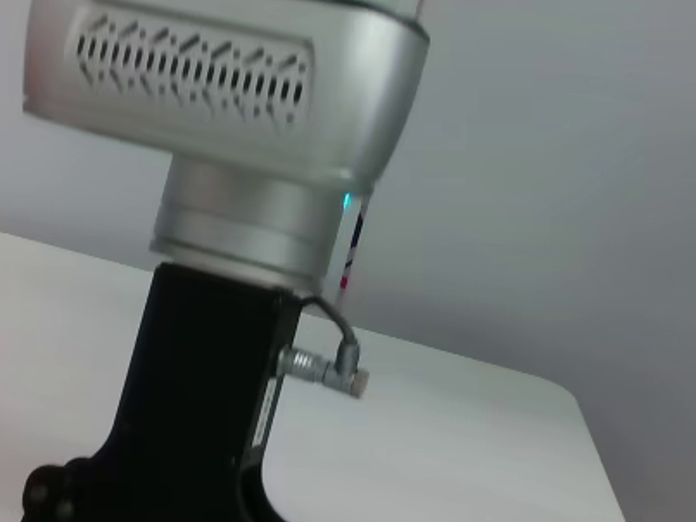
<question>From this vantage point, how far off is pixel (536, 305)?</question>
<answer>87.6 centimetres</answer>
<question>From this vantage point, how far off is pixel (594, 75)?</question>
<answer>82.7 centimetres</answer>
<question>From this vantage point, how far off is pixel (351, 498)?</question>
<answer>57.7 centimetres</answer>
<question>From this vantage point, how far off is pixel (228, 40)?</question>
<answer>25.3 centimetres</answer>
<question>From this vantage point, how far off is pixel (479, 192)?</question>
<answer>86.0 centimetres</answer>
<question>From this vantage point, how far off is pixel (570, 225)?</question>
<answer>85.7 centimetres</answer>
